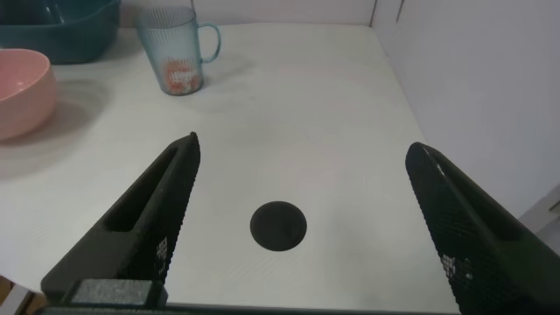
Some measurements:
Operator: Quick one: depth of the spot at pixel (38, 229)? I need it in cm. Number only.
Robot: 28.8
Operator: Quick one: the spot at pixel (31, 130) nearer the lens than the spot at pixel (507, 274)?
Robot: no
Operator: i need the depth for the spot at pixel (283, 252)
I need it in cm. Number only.
Robot: 27.7
Operator: How long would a straight line from the spot at pixel (31, 130) to the spot at pixel (283, 252) be? I need it in cm. Number only.
Robot: 38.4
Operator: Hey, which is nearer the camera, the spot at pixel (206, 107) or the spot at pixel (276, 187)?
Robot: spot at pixel (276, 187)
Operator: Tell me the distance from the camera to the spot at pixel (24, 128). I need it in cm. Number only.
Robot: 35.4
